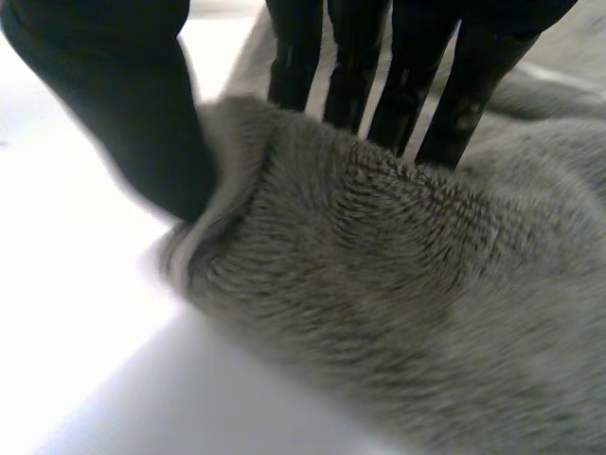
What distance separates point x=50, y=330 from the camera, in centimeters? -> 26.9
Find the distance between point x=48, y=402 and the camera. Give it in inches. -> 9.5
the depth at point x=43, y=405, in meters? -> 0.240
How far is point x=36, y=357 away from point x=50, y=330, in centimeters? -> 2.0
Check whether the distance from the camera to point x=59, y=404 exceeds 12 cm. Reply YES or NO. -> YES
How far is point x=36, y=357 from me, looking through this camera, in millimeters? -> 256
